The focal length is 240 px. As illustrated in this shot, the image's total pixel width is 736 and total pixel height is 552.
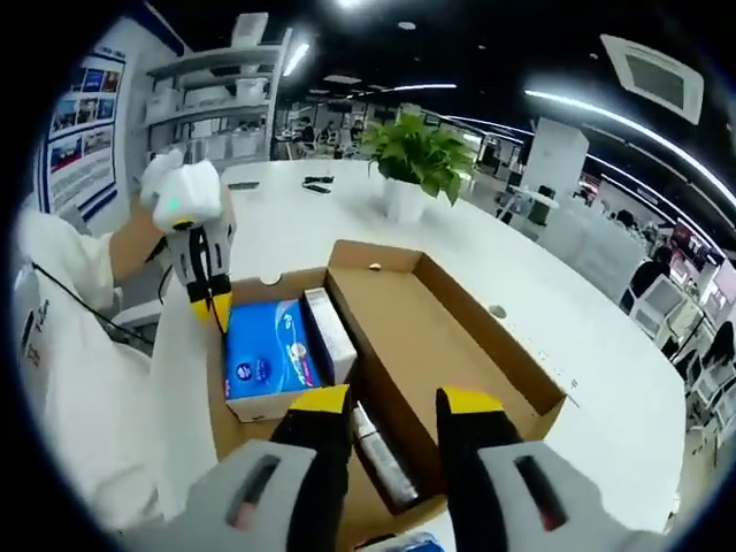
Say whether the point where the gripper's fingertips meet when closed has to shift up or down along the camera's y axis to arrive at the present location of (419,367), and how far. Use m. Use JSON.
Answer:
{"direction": "down", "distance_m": 0.027}

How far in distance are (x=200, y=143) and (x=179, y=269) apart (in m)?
2.475

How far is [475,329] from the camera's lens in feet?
0.967

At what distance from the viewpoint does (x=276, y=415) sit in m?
0.212

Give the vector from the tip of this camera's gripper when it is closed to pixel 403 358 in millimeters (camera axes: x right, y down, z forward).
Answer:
(4, 18, 92)

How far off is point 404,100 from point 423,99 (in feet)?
1.550

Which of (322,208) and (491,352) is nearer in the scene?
(491,352)

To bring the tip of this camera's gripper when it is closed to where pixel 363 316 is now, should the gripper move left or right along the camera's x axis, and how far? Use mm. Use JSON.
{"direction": "left", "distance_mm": 36}

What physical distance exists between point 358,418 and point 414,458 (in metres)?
0.073

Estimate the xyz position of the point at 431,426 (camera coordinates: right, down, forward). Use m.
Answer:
(0.035, 0.113, 0.162)

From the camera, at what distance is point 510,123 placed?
155.08 inches

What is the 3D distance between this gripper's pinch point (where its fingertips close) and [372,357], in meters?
0.097

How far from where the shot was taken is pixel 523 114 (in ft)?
12.093

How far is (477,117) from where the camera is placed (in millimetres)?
4164

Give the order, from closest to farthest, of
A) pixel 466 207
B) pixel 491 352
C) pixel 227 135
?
pixel 491 352
pixel 466 207
pixel 227 135

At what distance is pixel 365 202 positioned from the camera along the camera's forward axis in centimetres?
85.0

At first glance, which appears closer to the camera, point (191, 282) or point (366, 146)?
point (191, 282)

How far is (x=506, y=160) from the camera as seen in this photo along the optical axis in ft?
14.743

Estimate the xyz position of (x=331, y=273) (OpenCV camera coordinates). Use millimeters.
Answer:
(-71, -9, 303)

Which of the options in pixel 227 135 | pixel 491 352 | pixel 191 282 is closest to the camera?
pixel 191 282

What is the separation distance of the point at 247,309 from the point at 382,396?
0.190 meters

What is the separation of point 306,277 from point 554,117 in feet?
18.636

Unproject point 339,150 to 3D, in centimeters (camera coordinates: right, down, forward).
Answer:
(-106.3, -291.8, 478.6)

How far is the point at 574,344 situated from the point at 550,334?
72mm

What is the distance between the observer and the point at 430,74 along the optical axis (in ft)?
11.281

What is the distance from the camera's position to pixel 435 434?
155 millimetres

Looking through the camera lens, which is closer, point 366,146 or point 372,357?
point 372,357
